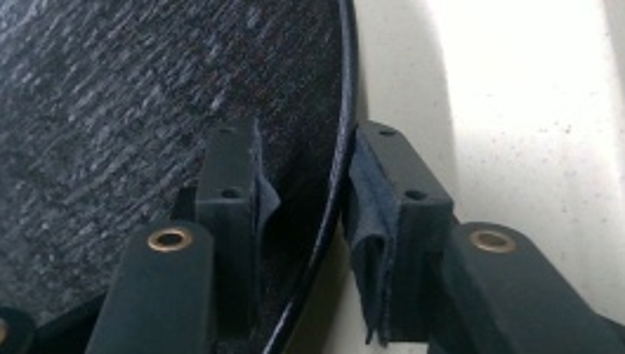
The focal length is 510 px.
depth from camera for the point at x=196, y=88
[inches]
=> 5.4 inches
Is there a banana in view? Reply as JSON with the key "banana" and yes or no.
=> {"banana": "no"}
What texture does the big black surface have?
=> Rough and streaky
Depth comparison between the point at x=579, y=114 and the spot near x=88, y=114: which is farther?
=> The spot near x=88, y=114
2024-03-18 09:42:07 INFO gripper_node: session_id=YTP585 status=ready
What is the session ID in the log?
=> YTP585
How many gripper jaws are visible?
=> Two jaws
